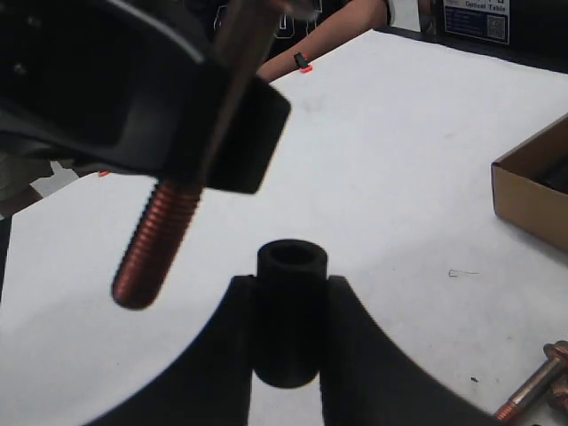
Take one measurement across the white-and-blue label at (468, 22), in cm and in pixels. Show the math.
True size ≈ 9.7 cm
Edge pixels: (445, 22), (509, 22)
Size in pixels = 509 − 445 = 64 px
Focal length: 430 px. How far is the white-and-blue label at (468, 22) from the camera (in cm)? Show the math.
Depth = focal length × true size / size in pixels = 430 × 9.7 / 64 = 65.2 cm
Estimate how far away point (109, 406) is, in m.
0.309
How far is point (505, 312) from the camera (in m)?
0.272
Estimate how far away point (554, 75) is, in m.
0.454
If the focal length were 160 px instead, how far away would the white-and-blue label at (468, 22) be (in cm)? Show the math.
Depth = focal length × true size / size in pixels = 160 × 9.7 / 64 = 24.2 cm
